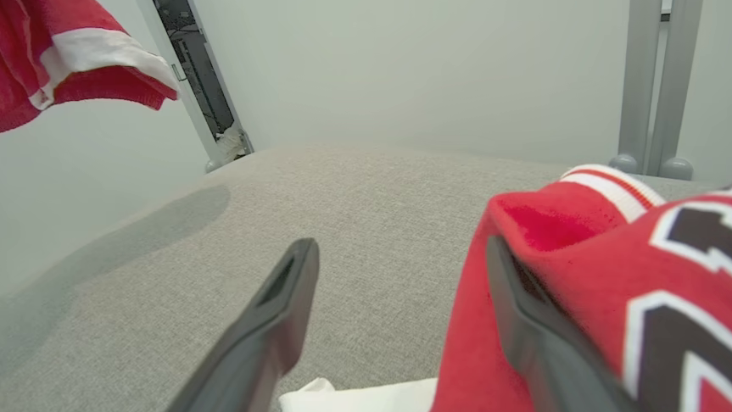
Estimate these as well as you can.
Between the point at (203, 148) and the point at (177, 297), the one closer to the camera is the point at (177, 297).
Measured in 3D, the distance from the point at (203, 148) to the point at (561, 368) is 38.8 inches.
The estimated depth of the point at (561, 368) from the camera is 2.7 inches.
